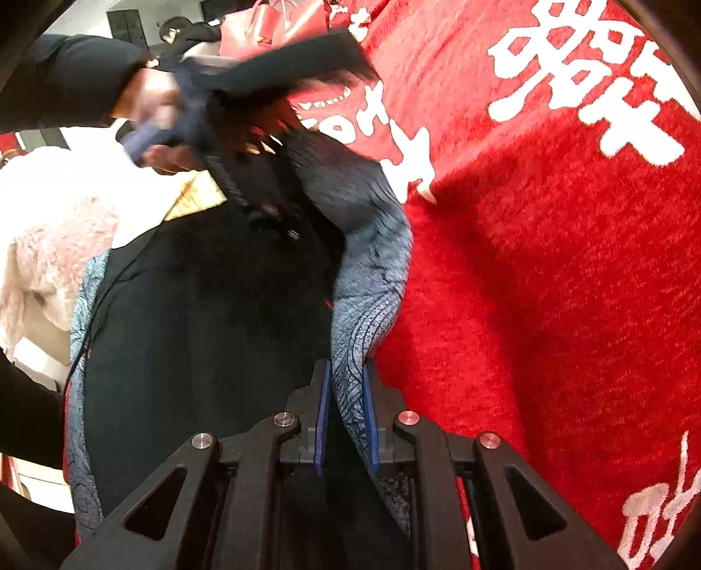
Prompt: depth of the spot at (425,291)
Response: ~22.7 cm

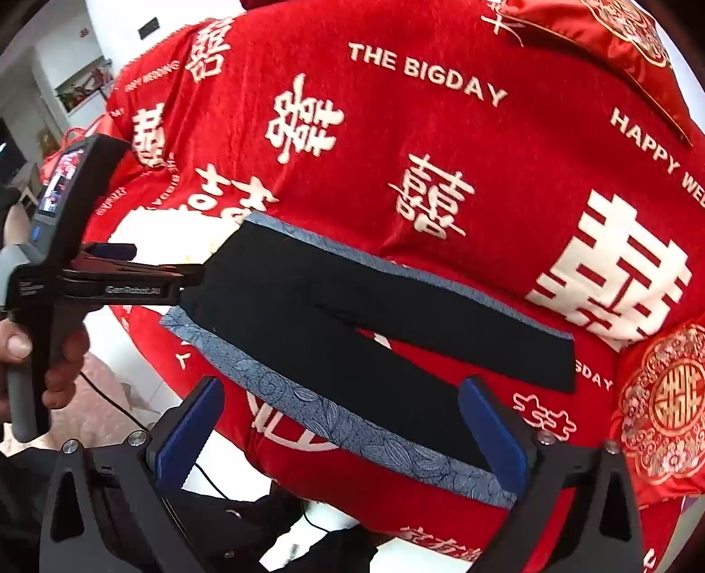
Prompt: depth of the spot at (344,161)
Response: ~56.7 cm

